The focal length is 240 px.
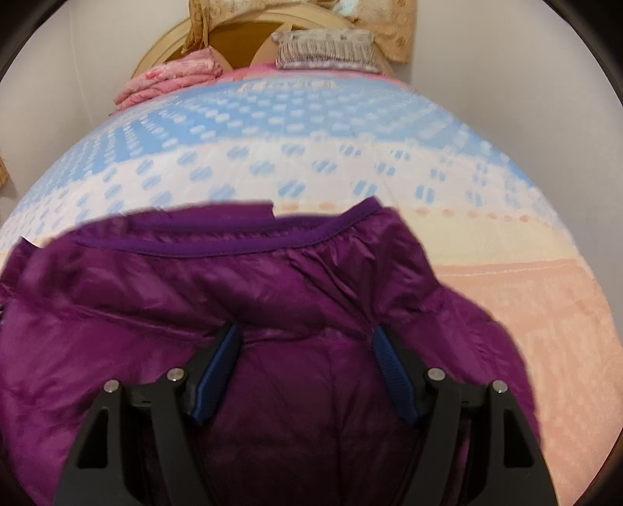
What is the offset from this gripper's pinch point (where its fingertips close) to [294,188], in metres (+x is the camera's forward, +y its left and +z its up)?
(0.088, 0.010, 0.109)

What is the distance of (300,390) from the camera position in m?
0.092

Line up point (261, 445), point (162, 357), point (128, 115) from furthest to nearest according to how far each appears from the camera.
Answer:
point (128, 115)
point (162, 357)
point (261, 445)

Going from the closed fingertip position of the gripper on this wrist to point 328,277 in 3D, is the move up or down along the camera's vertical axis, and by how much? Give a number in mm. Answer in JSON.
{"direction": "up", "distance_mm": 31}

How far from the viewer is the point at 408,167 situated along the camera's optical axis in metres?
0.247

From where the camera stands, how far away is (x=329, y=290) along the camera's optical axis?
0.115 metres

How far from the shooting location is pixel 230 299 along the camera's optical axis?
11.0 cm

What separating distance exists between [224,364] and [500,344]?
0.467 ft

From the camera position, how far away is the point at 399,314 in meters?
0.114

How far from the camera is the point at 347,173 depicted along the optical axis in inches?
9.28

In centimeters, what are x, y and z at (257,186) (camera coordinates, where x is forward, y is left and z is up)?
(22.0, 4.5, 7.7)

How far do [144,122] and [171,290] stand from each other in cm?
63.9

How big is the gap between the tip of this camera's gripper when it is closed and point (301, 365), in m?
0.029

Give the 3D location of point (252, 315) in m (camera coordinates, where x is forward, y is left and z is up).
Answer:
(0.111, 0.025, -0.024)

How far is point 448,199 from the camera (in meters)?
0.211

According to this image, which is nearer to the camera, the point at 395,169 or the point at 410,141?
the point at 395,169

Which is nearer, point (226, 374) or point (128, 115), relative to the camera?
point (226, 374)

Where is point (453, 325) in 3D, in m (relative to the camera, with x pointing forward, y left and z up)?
(0.104, -0.078, -0.031)

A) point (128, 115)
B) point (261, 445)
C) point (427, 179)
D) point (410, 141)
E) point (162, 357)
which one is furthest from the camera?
point (128, 115)

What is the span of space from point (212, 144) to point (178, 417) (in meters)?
0.337

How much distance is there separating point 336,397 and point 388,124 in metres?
0.409

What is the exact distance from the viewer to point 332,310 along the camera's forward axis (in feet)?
0.370

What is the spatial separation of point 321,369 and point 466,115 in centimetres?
194.2

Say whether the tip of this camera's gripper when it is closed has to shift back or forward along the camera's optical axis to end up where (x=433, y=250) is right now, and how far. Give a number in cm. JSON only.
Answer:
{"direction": "forward", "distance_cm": 4.1}

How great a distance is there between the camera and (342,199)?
0.207 meters

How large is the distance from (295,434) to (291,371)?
2.9 cm
